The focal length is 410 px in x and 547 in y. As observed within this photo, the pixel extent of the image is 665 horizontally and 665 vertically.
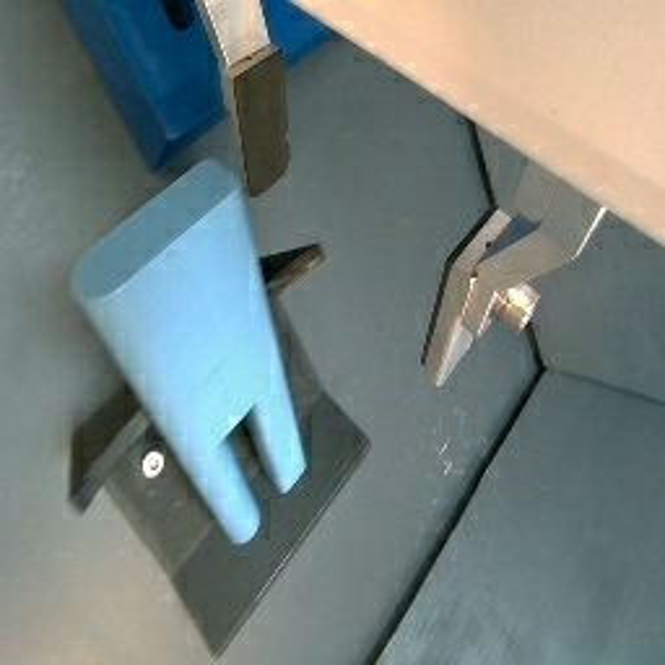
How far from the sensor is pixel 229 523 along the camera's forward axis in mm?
204

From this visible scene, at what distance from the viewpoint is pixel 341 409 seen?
258 mm

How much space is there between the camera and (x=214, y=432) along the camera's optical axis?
16.2 cm

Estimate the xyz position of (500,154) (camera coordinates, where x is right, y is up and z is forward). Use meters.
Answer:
(0.146, 0.111, 0.336)

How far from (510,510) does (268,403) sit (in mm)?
254

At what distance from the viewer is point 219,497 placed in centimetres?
18.6

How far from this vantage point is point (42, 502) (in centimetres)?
19.2

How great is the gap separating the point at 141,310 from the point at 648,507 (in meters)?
0.417

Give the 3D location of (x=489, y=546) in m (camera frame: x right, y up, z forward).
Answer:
(0.134, -0.131, 0.327)

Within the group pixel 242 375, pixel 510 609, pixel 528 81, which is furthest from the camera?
pixel 510 609

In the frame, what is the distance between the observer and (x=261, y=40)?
12.3 centimetres

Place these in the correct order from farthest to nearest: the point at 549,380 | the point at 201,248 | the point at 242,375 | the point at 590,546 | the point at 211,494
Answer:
the point at 549,380, the point at 590,546, the point at 211,494, the point at 242,375, the point at 201,248

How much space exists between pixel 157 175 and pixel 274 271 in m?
0.082

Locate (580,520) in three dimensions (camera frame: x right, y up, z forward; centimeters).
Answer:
(21.5, -11.9, 33.7)

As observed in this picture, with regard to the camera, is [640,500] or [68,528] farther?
[640,500]

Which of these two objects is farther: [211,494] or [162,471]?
[162,471]

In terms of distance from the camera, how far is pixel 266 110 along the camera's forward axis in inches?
5.21

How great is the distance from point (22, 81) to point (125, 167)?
4.8 centimetres

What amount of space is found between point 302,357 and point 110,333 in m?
0.150

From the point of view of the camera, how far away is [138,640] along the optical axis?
216mm

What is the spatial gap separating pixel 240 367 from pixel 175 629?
143mm

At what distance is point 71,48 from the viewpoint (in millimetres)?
193

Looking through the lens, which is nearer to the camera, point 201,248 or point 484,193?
point 201,248
